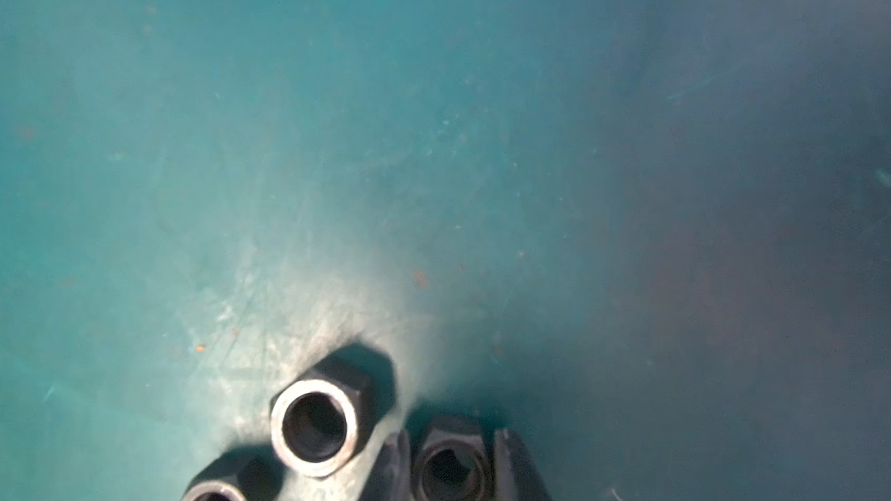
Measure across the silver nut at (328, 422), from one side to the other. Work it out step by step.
Physical size ≈ 2.3 cm
Opposite edges: (295, 382), (355, 455)
Apparent size = √((355 - 295)² + (455 - 382)²) = 94 px
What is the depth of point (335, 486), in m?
0.098
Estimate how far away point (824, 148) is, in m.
0.092
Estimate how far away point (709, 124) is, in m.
0.094
